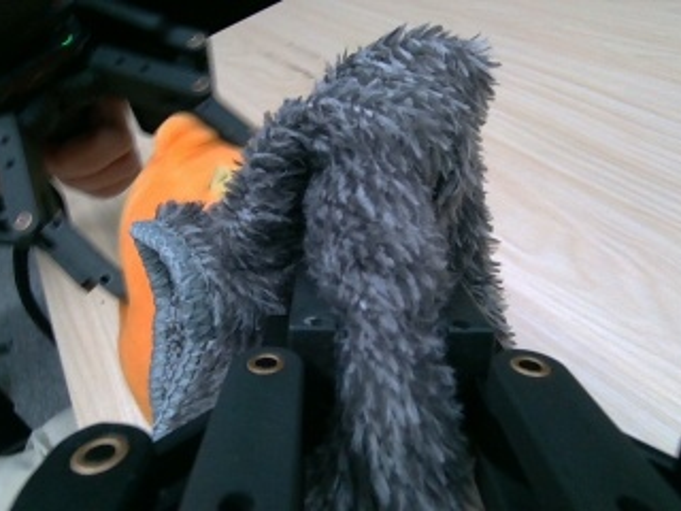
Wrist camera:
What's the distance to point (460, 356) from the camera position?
The estimated depth of point (460, 356) from the camera is 0.074 metres.
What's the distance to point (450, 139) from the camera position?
The estimated depth of point (450, 139) from the camera is 0.083 metres.
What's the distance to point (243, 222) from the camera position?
The estimated depth of point (243, 222) from the camera is 0.088 metres.
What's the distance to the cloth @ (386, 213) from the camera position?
The estimated depth of the cloth @ (386, 213) from the camera is 0.076 metres.
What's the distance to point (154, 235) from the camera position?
The estimated depth of point (154, 235) from the camera is 0.096 metres.
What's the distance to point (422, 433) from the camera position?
The estimated depth of point (422, 433) from the camera is 0.067 metres.
